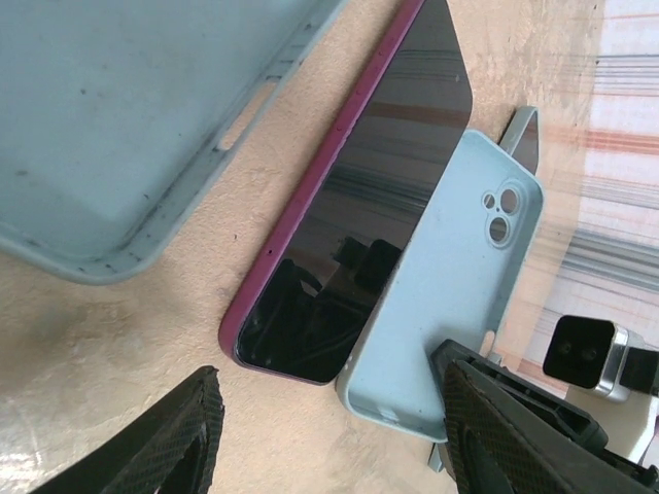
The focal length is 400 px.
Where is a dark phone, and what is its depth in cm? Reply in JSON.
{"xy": [307, 318], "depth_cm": 14.2}
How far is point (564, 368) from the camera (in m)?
0.24
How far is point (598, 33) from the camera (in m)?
0.41
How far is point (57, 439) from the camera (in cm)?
9.1
